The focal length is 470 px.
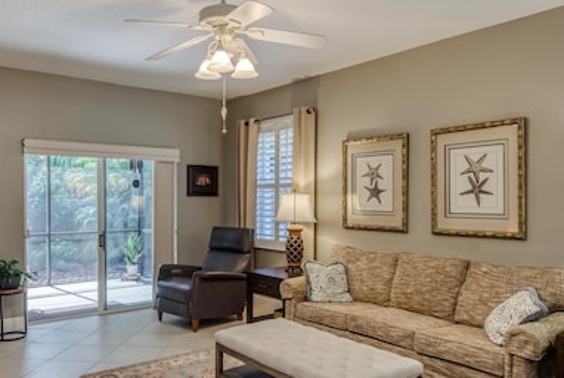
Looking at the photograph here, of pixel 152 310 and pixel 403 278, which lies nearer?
pixel 403 278

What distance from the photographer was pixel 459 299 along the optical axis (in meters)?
3.77

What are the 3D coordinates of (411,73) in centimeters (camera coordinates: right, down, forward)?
(116, -105, 450)

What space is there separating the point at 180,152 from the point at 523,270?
13.6ft

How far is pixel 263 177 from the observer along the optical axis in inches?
236

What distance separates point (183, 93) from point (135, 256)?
2204 millimetres

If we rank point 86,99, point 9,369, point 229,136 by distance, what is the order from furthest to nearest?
point 229,136, point 86,99, point 9,369

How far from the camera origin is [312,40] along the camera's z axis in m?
3.19

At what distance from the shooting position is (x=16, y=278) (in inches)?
179

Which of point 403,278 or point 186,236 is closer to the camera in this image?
point 403,278

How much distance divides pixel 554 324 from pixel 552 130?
140cm

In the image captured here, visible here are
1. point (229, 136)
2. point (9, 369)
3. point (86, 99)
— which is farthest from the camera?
point (229, 136)

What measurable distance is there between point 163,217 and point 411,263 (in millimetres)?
3190

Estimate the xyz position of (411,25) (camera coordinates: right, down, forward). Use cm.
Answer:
(100, -128, 390)

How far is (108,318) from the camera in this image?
5.30 m

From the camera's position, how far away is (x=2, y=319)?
14.5 ft

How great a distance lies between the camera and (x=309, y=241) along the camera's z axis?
5365 mm

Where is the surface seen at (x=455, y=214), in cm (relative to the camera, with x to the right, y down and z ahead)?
(145, 23, 415)

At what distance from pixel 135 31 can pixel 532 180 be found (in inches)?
130

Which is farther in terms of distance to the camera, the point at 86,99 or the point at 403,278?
the point at 86,99

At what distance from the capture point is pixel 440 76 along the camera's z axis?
4284mm

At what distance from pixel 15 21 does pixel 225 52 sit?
1817 mm

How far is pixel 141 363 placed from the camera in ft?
12.6
